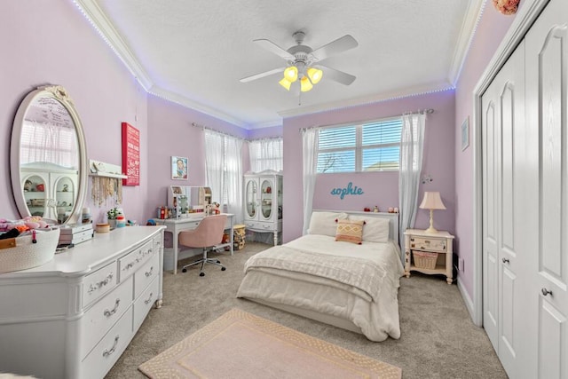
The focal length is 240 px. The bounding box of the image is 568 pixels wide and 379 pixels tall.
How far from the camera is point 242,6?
6.93 ft

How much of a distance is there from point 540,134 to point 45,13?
317 cm

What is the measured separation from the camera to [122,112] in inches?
115

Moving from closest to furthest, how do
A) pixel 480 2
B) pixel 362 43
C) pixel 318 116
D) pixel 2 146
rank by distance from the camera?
pixel 2 146, pixel 480 2, pixel 362 43, pixel 318 116

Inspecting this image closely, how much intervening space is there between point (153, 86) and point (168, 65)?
0.86 metres

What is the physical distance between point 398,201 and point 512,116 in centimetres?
253

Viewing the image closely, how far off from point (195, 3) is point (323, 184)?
330cm

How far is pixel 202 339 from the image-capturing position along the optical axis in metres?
2.04

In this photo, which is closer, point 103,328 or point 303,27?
point 103,328

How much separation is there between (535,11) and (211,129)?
4.58 m

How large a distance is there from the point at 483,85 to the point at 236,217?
15.4 ft

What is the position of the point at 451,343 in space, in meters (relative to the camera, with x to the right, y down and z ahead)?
(1.36, 1.25, 1.98)

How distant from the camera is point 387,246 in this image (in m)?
3.29

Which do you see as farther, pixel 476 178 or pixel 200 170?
pixel 200 170

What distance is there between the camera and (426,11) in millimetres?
2158

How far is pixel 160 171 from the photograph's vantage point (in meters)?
4.05

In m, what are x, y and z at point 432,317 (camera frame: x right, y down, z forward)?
(1.46, 1.25, 2.38)

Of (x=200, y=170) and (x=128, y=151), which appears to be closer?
(x=128, y=151)

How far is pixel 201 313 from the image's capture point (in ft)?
8.11

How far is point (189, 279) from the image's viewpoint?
339 cm

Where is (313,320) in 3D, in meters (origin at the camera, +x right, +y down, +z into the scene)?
(0.29, 1.27, 2.36)

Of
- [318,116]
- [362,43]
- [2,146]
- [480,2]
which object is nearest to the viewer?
[2,146]

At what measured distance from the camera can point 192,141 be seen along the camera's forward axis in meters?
4.58
